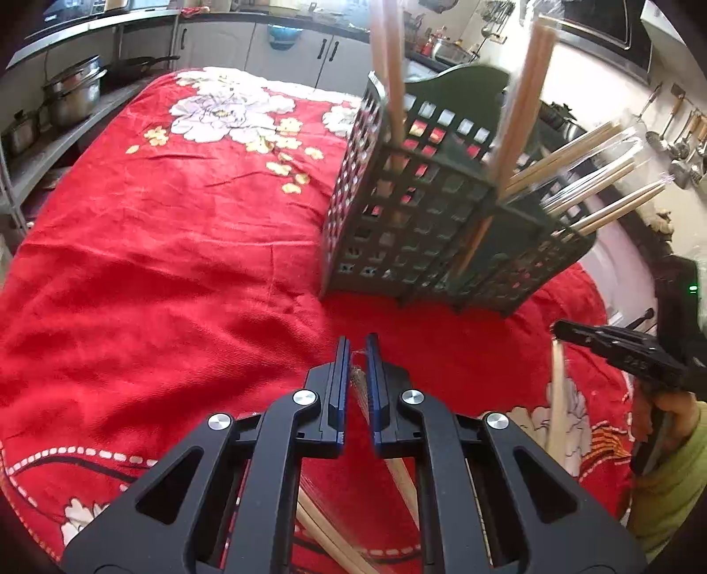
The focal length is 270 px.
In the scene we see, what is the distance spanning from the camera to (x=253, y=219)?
18.2cm

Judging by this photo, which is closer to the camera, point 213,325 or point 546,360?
point 213,325

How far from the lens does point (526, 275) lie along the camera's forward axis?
0.175 m

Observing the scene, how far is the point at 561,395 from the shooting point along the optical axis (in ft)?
0.592

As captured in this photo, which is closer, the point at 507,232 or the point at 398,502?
the point at 398,502

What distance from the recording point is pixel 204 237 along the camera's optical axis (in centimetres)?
15.6

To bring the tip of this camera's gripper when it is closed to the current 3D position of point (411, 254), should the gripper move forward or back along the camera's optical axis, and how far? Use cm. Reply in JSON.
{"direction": "forward", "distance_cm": 2.1}

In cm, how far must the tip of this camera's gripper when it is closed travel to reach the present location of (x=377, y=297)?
5.9

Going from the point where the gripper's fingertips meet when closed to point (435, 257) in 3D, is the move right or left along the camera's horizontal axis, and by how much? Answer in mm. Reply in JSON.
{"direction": "right", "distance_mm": 48}

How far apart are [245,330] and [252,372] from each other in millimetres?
23

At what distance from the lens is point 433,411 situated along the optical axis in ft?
0.229

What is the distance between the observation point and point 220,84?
293mm

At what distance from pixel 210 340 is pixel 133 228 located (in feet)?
0.335

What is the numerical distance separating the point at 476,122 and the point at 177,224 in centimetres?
21.3

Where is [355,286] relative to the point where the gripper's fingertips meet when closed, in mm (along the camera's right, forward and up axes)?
(2, 41, 32)

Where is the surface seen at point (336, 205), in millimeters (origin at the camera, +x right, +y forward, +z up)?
(-10, 163, 47)

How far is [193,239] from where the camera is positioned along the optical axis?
0.151m

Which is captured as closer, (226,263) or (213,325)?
(213,325)

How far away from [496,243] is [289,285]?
12.7 centimetres

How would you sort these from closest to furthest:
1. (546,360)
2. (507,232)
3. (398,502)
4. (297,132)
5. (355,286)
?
(398,502) < (507,232) < (355,286) < (546,360) < (297,132)

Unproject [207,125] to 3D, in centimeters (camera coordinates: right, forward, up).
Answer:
(-16.7, 24.1, 17.9)

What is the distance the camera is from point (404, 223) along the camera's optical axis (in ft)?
0.432

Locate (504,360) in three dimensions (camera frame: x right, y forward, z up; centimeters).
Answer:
(11.8, 18.3, -6.2)

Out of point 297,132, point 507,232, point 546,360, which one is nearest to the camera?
point 507,232

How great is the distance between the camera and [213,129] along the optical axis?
0.240 meters

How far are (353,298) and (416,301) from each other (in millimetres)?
47

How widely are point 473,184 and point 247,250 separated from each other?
134mm
